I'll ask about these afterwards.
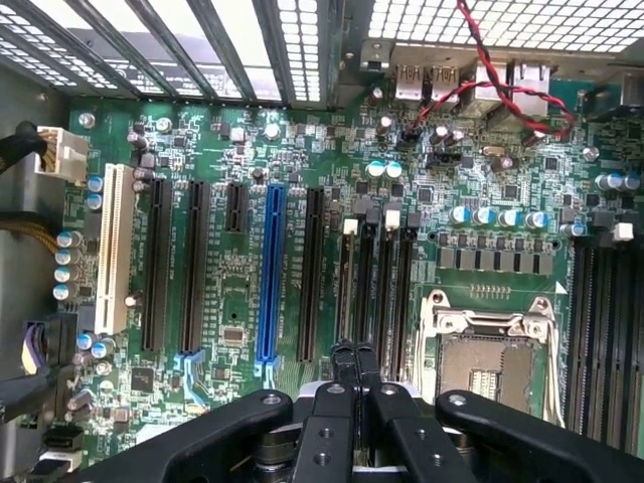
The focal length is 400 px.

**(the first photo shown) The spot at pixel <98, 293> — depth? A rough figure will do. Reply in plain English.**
That's 0.20 m.

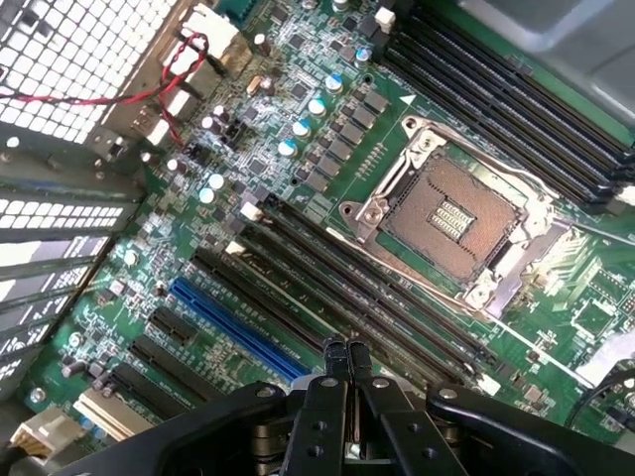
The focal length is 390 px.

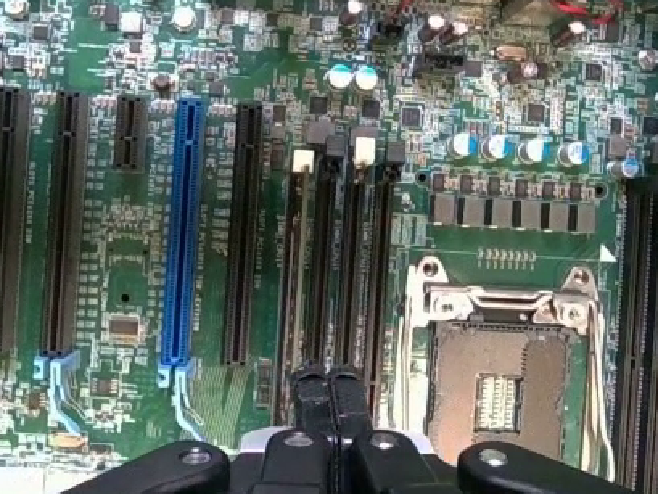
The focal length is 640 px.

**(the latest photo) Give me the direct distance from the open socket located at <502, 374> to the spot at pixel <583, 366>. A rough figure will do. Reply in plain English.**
Just about 0.03 m.

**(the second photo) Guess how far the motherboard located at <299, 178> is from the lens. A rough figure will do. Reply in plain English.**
Estimated at 0.21 m.

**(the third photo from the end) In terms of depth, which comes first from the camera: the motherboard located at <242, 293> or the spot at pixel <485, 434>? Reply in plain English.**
The spot at pixel <485, 434> is closer to the camera.

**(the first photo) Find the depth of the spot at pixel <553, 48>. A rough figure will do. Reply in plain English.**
About 0.17 m from the camera.

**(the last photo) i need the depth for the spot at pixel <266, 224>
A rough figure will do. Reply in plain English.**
Close to 0.22 m.

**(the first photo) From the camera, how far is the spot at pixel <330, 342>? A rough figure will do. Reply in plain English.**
The depth is 0.21 m.

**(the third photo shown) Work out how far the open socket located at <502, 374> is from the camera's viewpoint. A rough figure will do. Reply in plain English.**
Around 0.23 m.

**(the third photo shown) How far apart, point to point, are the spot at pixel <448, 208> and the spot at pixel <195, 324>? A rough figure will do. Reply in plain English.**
Roughly 0.10 m in a straight line.

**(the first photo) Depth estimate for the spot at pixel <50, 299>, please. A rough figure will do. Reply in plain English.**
I'd estimate 0.21 m.

